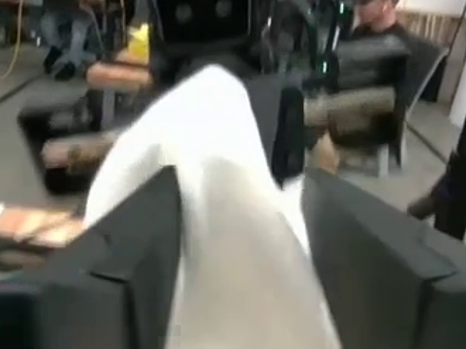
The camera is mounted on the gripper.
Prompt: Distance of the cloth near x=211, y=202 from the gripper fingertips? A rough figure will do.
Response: 10 millimetres.

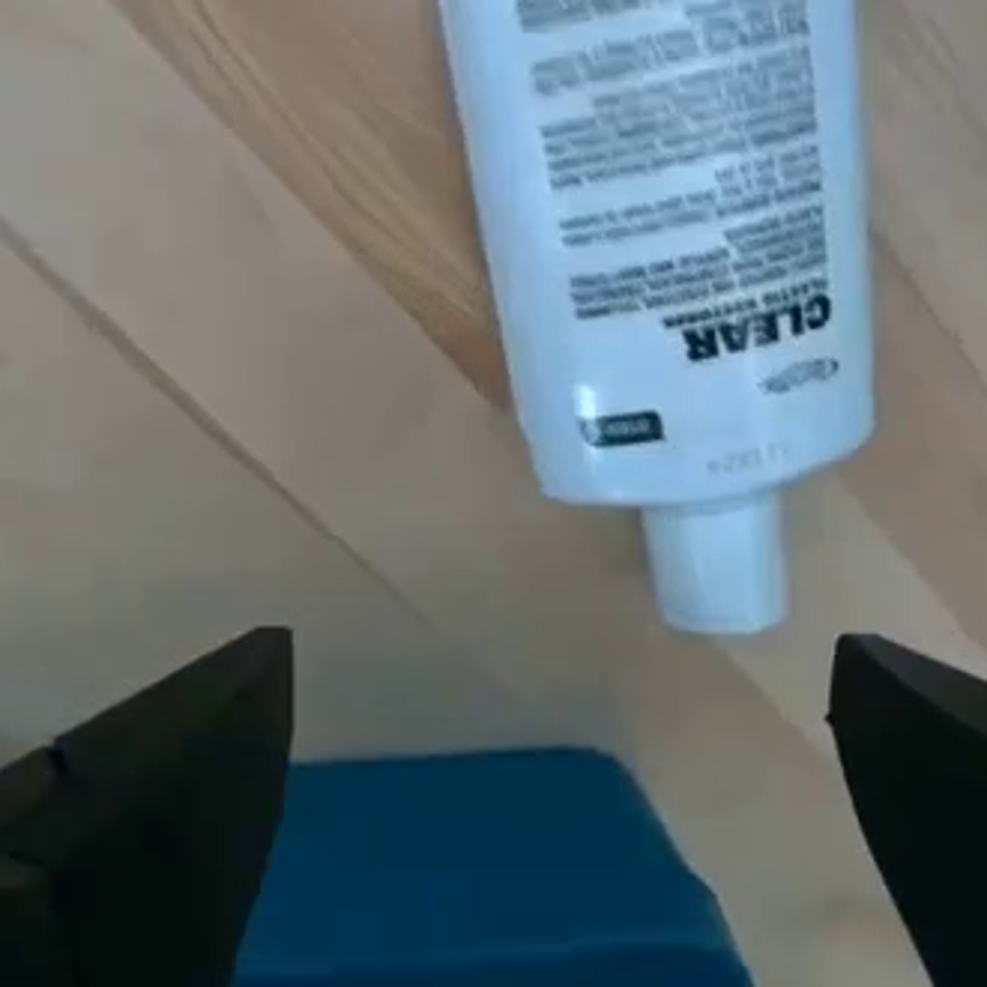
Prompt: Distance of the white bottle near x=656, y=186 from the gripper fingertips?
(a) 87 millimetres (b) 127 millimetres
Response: (a) 87 millimetres

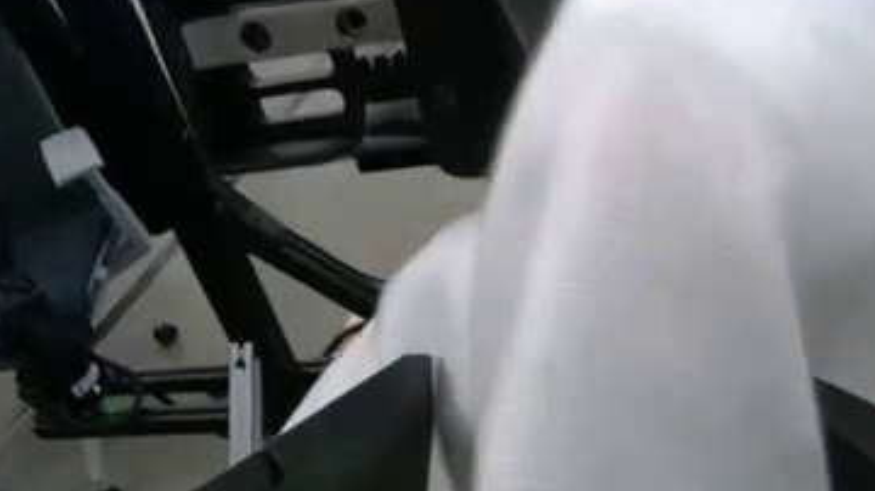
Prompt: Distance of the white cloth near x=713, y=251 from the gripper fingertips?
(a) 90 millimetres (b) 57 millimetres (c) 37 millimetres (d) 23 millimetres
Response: (c) 37 millimetres

